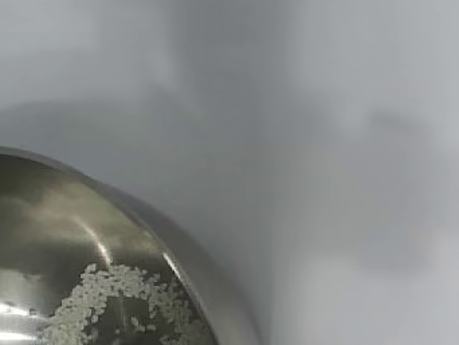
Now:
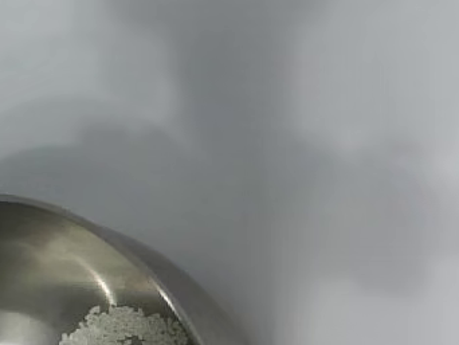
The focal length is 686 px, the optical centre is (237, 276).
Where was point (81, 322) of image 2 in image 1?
[77, 281]
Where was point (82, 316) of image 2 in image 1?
[78, 274]
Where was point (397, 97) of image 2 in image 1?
[405, 48]
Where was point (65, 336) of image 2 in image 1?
[61, 295]
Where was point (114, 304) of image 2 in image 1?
[111, 262]
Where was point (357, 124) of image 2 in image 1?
[363, 77]
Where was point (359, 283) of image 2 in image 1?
[361, 243]
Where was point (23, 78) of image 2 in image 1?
[14, 26]
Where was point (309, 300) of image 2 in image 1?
[310, 259]
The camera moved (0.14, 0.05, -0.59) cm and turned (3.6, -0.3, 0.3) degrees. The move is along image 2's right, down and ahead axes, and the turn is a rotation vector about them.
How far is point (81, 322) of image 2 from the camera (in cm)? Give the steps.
Same point in image 1: (77, 281)
Lens distortion: small
With the camera's turn undone = (77, 281) rotated by (-3.6, 0.3, -0.3) degrees = (81, 325)
Parallax in y = 325 - 322 = 3 px, too small to triangulate
Estimated depth ≈ 32.3 cm
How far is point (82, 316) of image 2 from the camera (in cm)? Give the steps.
Same point in image 1: (78, 274)
Lens distortion: small
With the camera's turn undone = (78, 274) rotated by (-3.6, 0.3, -0.3) degrees = (82, 318)
Parallax in y = 318 - 316 = 2 px, too small to triangulate
Estimated depth ≈ 32.3 cm
